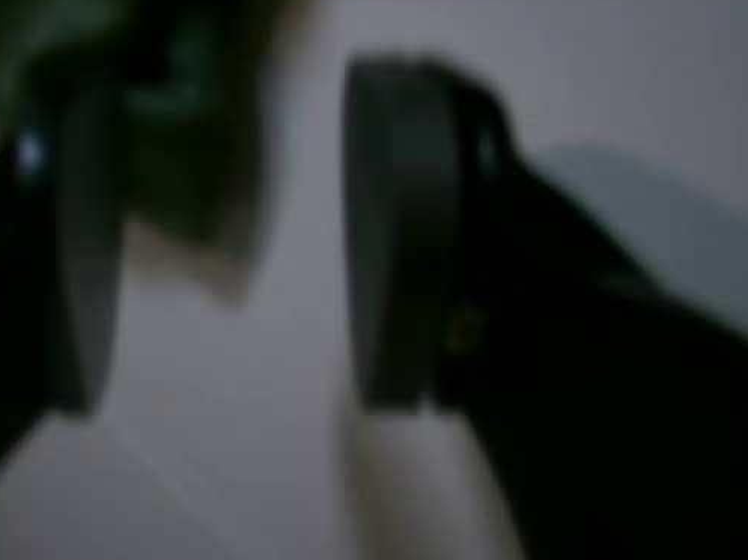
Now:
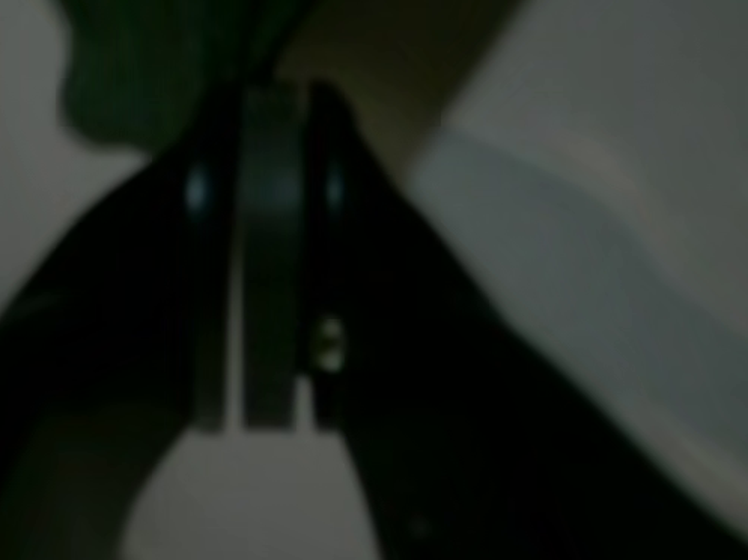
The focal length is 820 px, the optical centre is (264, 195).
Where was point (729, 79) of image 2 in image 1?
out of view
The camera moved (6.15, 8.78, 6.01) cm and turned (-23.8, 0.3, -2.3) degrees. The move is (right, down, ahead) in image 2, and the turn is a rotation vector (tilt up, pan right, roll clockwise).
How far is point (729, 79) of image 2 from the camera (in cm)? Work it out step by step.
In image 1: out of view, so can't triangulate
Depth ≈ 8.8 cm
